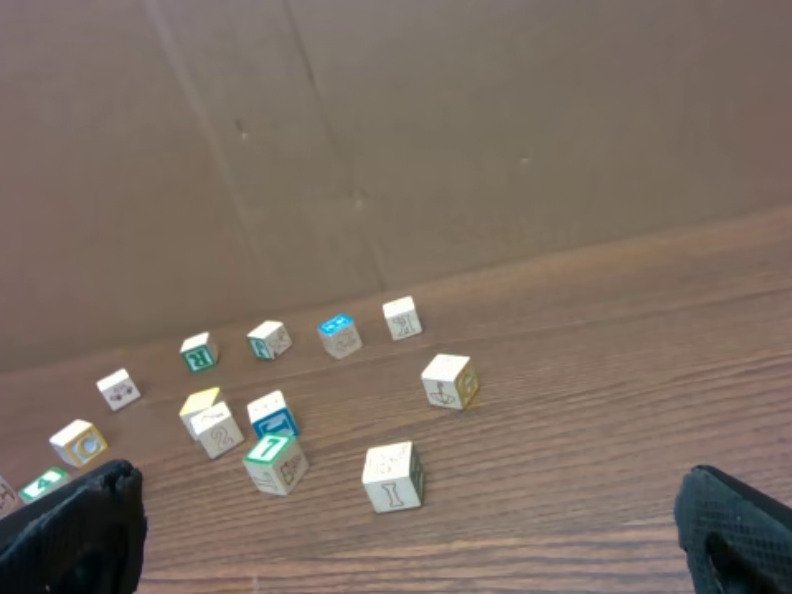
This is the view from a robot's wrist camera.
Q: Edge to edge, how wide is the white block at (391, 476)? In centimeters, please.
A: Side to side, the width of the white block at (391, 476) is about 3.9 centimetres.
Q: depth from camera for the white block at (391, 476)
In centimeters, please.
A: In this image, the depth of the white block at (391, 476) is roughly 32.6 centimetres.
